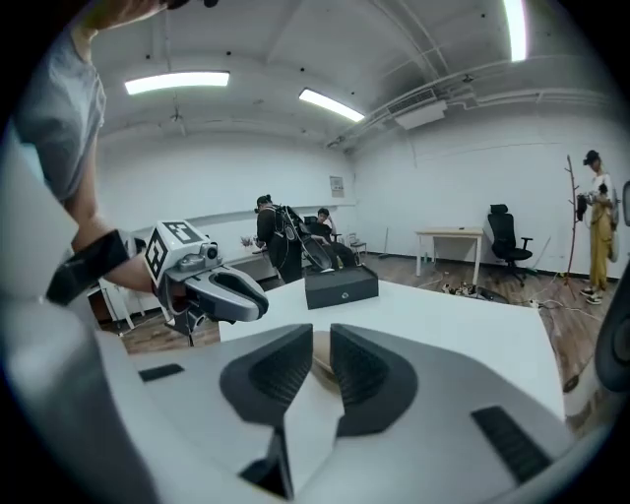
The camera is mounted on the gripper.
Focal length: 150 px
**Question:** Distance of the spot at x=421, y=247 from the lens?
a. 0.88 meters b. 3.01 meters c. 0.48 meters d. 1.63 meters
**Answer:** b.

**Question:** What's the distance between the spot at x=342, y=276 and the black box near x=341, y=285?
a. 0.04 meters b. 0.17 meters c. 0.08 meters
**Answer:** c.

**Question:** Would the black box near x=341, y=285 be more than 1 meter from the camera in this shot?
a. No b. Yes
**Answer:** a.

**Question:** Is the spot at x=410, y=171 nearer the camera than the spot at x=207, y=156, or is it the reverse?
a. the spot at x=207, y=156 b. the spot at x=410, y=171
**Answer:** a.

